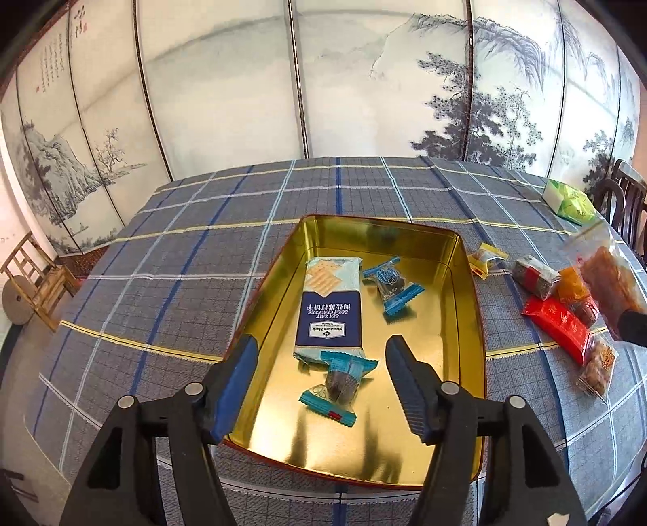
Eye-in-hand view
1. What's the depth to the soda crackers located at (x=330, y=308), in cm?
The camera is 22.1 cm from the soda crackers located at (x=330, y=308).
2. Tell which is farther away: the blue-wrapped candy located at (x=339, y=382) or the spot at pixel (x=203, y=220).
It would be the spot at pixel (x=203, y=220).
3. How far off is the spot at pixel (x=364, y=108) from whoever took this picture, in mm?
Around 579 mm.
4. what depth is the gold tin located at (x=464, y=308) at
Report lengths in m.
Somewhere near 0.197 m.
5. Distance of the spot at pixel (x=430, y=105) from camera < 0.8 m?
Yes
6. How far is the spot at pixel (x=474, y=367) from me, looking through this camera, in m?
0.149 m.
